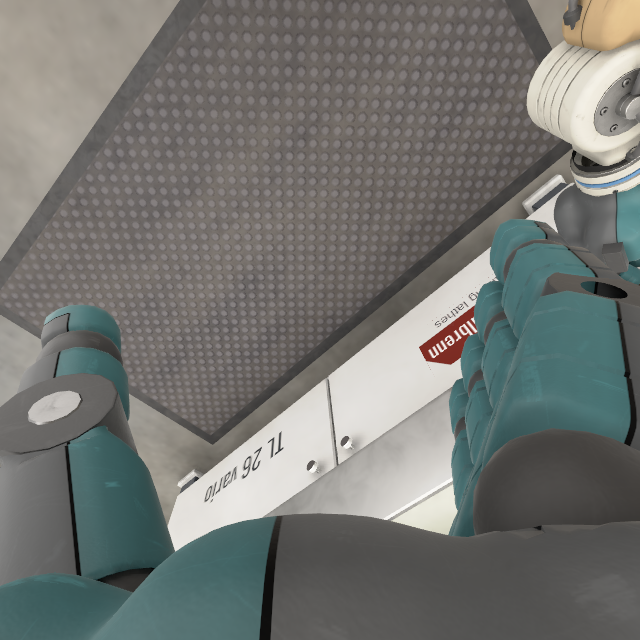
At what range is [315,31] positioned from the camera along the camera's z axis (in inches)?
31.64

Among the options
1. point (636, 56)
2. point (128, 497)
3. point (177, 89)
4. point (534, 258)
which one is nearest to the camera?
point (128, 497)

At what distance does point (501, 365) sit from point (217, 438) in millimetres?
1392

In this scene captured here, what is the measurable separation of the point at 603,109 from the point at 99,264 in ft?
3.67

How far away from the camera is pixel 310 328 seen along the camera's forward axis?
1159mm

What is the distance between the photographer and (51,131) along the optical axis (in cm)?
87.7

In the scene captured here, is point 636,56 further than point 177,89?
No

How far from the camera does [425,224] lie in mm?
1019

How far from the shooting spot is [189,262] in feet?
3.40

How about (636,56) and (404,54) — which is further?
(404,54)

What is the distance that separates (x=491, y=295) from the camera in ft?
0.52

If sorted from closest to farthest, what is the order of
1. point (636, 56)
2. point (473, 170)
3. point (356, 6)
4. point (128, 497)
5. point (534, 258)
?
point (128, 497) < point (534, 258) < point (636, 56) < point (356, 6) < point (473, 170)

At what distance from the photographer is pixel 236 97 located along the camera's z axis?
2.805 ft

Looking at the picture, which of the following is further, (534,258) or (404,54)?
(404,54)

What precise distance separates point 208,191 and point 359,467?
75.4cm

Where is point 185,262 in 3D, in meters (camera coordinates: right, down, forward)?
(-0.378, -0.162, 1.037)

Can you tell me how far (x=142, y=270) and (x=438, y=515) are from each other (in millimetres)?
946

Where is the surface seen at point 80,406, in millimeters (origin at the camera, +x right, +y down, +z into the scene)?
(-68, 25, 105)

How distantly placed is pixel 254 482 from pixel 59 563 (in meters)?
1.05

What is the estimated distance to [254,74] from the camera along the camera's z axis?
2.741 ft

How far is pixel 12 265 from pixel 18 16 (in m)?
0.59

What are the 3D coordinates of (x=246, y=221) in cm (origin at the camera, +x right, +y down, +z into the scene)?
(-19.8, -26.5, 99.1)

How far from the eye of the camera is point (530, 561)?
0.04 meters
